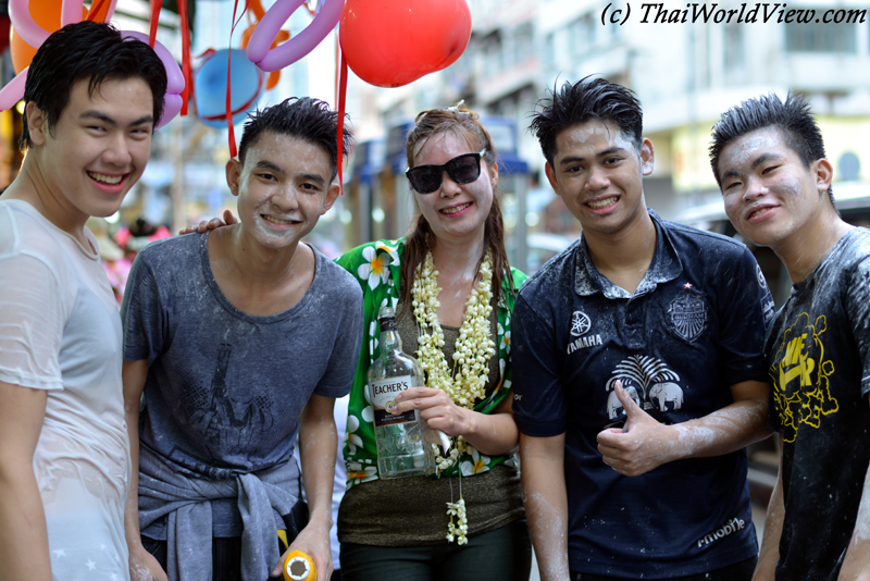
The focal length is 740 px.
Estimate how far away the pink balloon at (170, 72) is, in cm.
251.4
